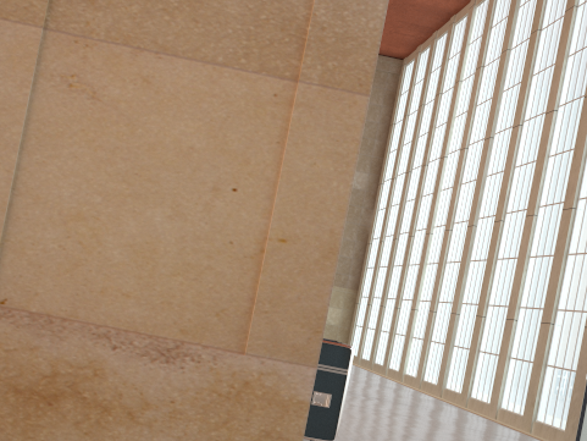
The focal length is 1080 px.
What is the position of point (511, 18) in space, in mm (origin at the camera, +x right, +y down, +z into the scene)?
(8505, -7854, 43583)

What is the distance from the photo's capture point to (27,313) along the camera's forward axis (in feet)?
25.5

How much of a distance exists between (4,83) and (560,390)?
25956mm

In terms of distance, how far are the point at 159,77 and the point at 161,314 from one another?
5.76 ft

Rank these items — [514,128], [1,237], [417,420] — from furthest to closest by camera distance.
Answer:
[514,128], [417,420], [1,237]

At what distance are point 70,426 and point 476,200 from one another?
119 feet

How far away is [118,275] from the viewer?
311 inches

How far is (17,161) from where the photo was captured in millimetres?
7856

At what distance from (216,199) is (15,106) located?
1626mm

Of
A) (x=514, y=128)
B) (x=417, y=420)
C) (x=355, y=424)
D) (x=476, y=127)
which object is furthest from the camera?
(x=476, y=127)

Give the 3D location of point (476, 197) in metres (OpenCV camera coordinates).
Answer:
(7.14, -0.88, 43.12)

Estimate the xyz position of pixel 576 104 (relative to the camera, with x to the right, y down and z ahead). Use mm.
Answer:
(8849, -3610, 34935)

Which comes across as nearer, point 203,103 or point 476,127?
point 203,103

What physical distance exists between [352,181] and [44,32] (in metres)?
2.53

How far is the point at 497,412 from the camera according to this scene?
3560 cm

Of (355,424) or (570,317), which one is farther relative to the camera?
(570,317)

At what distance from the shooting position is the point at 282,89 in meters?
8.14

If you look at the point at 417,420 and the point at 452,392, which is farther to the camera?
the point at 452,392

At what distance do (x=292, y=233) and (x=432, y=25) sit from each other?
162ft

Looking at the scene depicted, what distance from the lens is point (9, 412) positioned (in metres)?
7.71

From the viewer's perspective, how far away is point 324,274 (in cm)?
807

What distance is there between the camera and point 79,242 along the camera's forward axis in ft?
25.9

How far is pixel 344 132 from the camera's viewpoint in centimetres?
816
